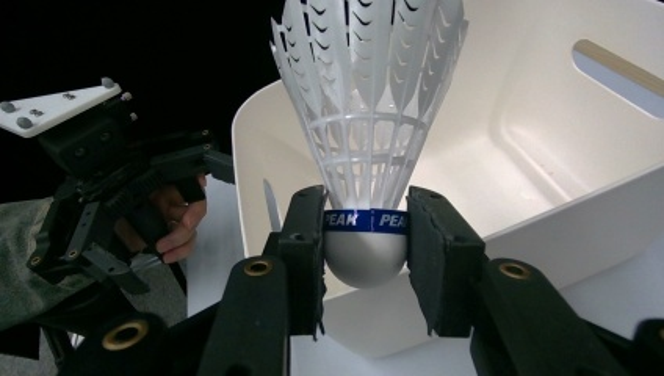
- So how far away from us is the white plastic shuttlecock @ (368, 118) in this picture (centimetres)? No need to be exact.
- Depth: 8 centimetres.
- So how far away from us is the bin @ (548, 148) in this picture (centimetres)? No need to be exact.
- Approximately 31 centimetres.
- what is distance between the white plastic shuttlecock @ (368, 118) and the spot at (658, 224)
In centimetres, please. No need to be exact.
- ~21 centimetres
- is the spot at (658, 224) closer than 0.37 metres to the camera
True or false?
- True.
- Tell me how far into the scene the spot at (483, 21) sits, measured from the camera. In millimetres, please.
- Looks like 273 millimetres.
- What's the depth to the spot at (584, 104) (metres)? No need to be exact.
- Roughly 0.27 metres from the viewpoint.
